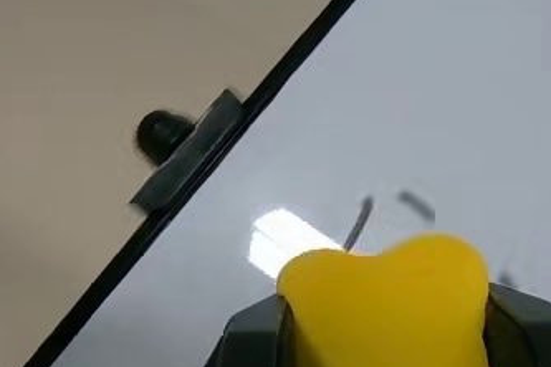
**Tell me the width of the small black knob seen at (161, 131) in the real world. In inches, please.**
0.4 inches

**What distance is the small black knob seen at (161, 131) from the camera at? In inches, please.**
5.7 inches

